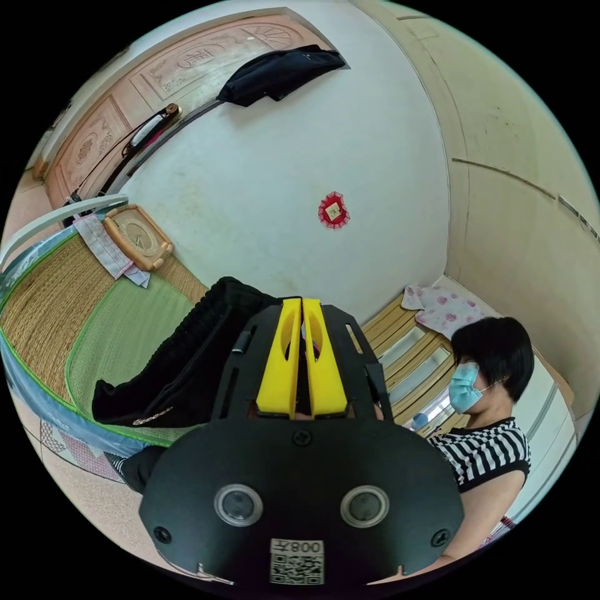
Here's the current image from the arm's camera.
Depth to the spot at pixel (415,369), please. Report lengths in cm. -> Approximately 206.0 centimeters
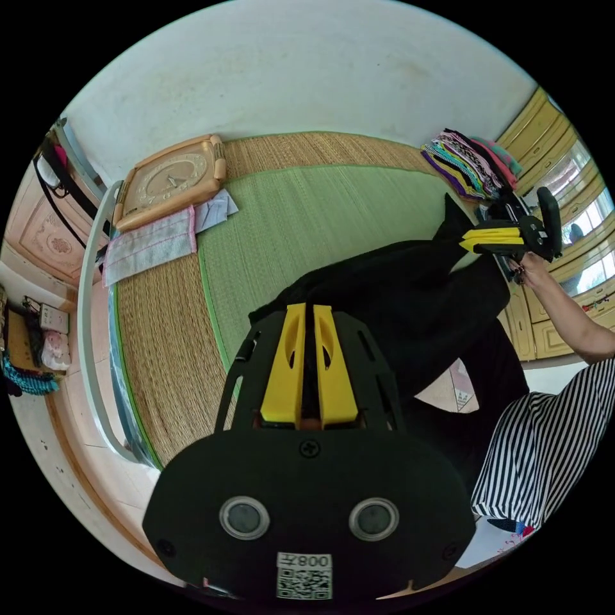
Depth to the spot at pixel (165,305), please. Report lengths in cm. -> Approximately 41.2 centimeters
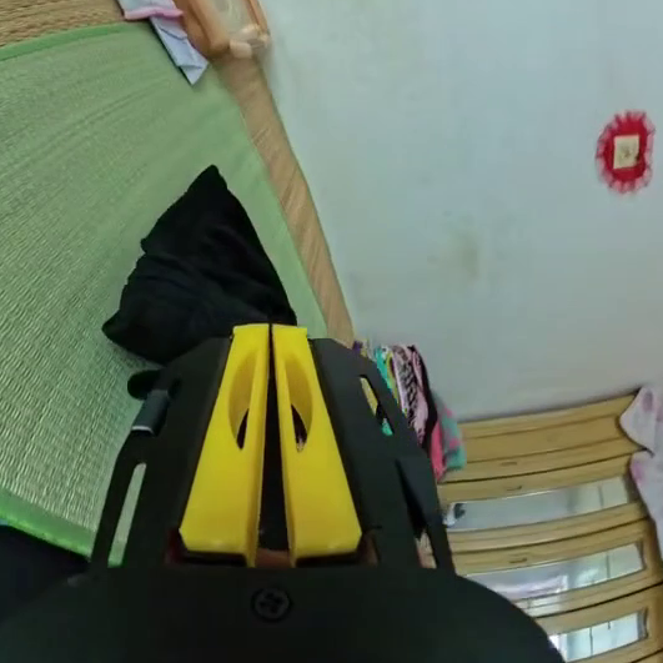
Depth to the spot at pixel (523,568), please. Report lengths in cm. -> Approximately 178.8 centimeters
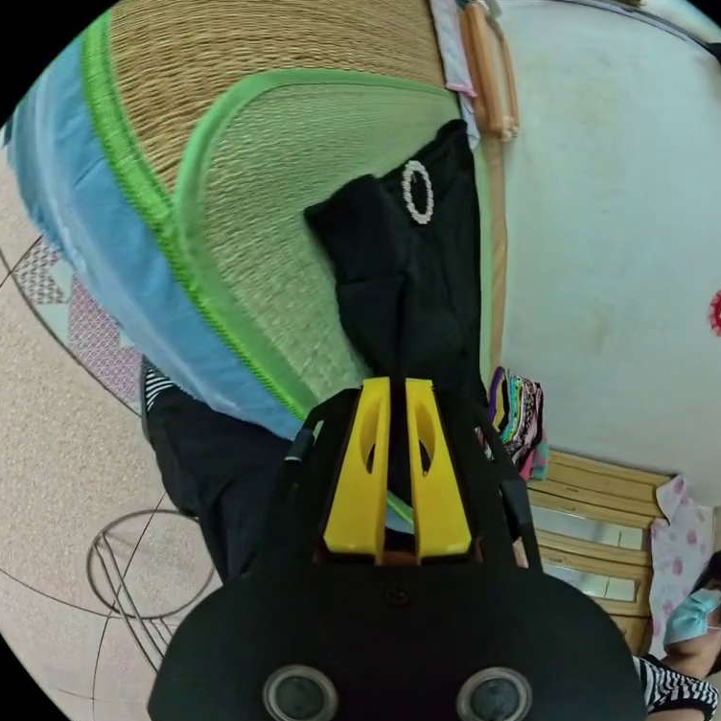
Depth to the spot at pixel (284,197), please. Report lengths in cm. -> Approximately 18.3 centimeters
